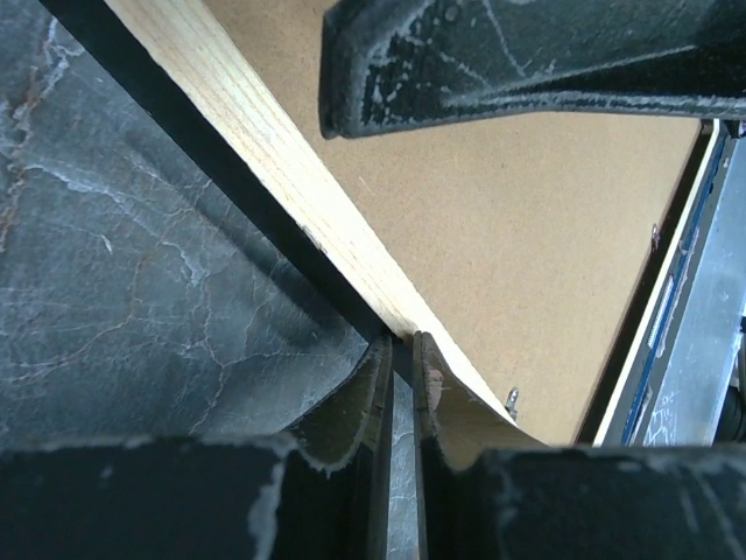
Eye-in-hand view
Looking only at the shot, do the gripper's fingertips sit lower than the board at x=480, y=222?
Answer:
yes
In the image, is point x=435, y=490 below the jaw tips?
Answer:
yes
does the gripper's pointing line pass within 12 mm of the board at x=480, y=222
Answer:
no
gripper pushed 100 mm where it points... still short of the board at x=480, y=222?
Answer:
no
